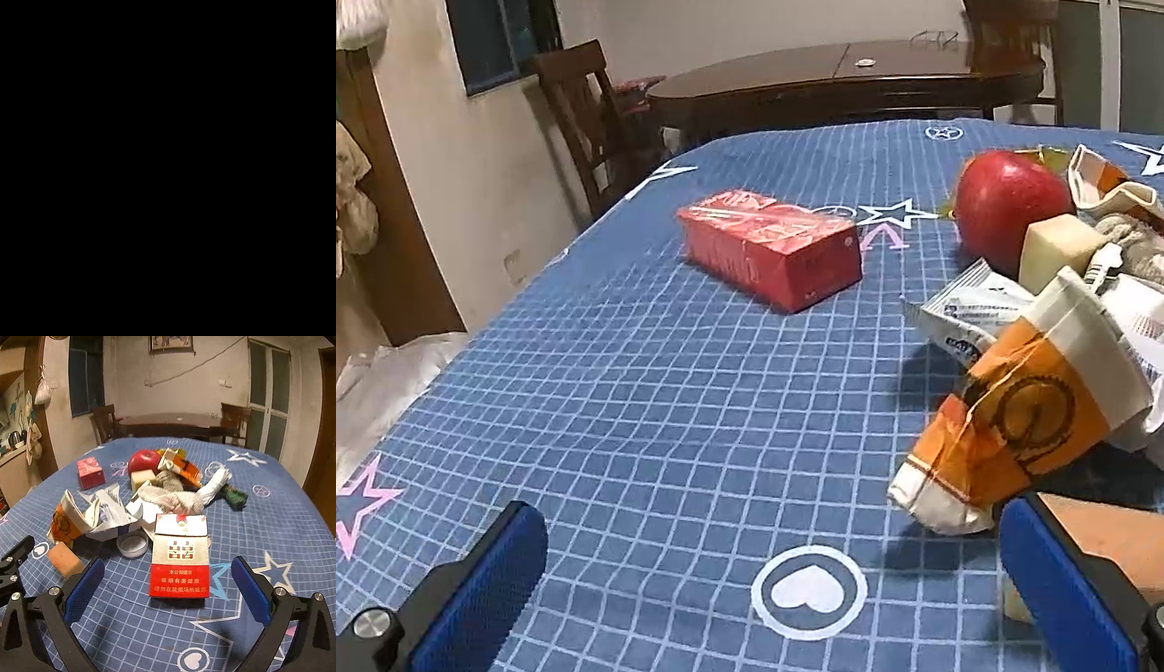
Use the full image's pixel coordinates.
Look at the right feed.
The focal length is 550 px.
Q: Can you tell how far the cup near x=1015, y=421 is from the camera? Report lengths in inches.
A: 5.6in
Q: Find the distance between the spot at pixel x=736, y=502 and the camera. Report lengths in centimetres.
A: 20.0cm
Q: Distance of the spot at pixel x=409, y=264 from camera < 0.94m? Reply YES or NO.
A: NO
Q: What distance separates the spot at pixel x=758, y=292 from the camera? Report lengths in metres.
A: 0.331m
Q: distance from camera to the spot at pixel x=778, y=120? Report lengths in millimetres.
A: 1112mm
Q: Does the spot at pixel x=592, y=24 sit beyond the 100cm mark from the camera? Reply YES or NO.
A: YES
